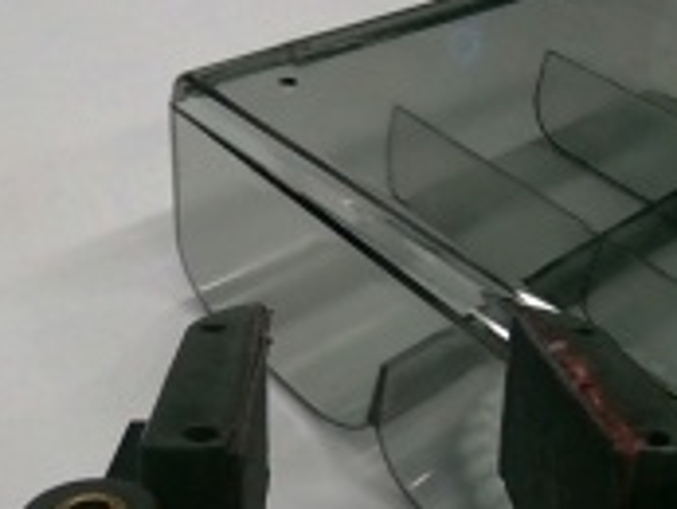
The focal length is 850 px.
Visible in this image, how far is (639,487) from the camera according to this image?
0.240 feet

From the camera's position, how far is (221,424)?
0.077 meters

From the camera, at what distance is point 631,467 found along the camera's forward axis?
73 mm

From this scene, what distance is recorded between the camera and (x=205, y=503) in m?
0.074

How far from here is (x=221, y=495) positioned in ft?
0.242
